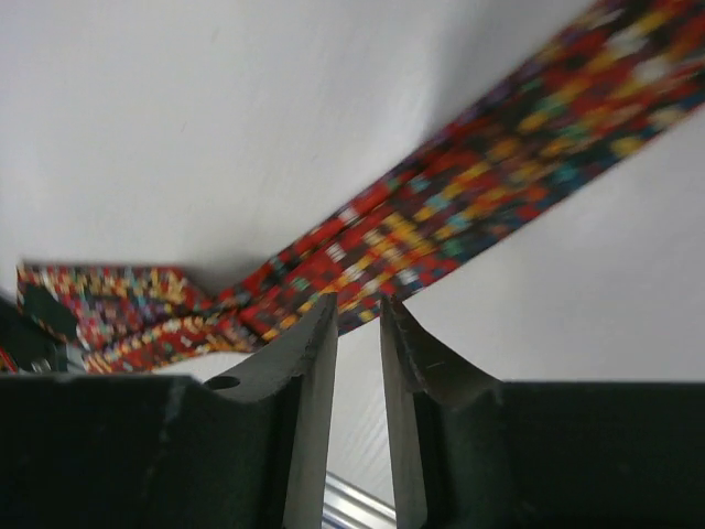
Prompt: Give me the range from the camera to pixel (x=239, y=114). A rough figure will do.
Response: Its depth is about 212 mm.

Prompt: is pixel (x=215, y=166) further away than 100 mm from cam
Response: Yes

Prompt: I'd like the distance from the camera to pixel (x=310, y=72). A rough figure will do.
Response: I'd estimate 193 mm.

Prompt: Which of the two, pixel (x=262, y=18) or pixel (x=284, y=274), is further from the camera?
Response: It's pixel (x=284, y=274).

